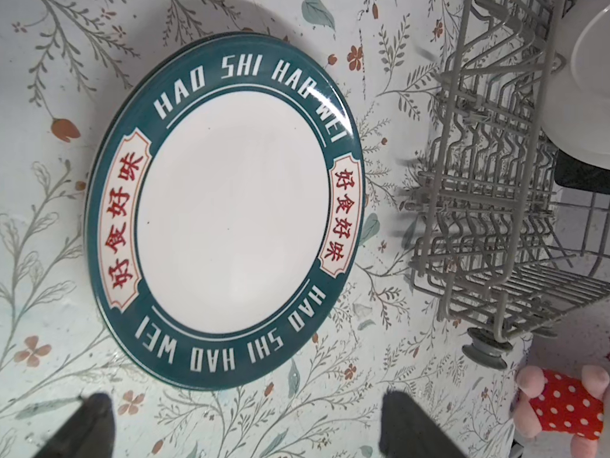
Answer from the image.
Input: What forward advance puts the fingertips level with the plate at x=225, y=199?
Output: ~12.6 cm.
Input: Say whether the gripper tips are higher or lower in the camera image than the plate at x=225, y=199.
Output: Lower.
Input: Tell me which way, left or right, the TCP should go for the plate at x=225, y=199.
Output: Left.
